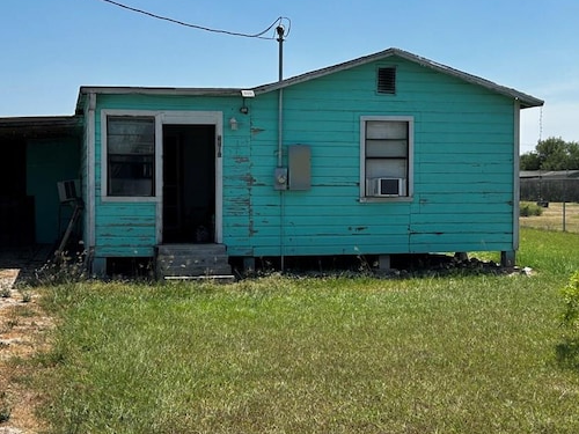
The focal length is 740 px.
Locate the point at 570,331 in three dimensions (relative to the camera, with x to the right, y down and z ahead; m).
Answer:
(2.69, 1.10, 7.24)

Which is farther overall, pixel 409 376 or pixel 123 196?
pixel 123 196

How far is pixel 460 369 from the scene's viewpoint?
230 inches

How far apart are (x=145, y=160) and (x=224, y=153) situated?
126cm

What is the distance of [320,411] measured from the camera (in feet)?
15.6

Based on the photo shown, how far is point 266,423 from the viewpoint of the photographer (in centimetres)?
450

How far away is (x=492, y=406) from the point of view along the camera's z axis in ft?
16.1

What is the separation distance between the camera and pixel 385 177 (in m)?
12.5

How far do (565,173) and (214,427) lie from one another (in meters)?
64.7

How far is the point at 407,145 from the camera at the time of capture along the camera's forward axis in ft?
41.3

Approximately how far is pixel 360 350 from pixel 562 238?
50.2ft

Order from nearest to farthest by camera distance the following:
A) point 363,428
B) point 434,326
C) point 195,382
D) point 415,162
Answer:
point 363,428 < point 195,382 < point 434,326 < point 415,162

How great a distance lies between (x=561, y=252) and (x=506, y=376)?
35.7ft

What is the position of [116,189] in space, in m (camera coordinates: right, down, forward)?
(-2.74, -0.44, 11.65)

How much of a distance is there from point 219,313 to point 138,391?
128 inches

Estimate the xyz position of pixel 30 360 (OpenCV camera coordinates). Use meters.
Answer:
(-2.13, 1.18, 6.06)

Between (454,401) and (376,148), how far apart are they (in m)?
7.87

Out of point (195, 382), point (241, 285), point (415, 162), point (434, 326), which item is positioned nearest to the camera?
point (195, 382)

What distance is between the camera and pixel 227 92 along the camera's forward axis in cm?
1177

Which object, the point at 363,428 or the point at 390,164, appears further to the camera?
the point at 390,164

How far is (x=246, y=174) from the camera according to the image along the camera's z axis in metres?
12.0

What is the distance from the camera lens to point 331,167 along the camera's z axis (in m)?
12.3

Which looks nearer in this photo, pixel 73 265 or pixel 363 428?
pixel 363 428
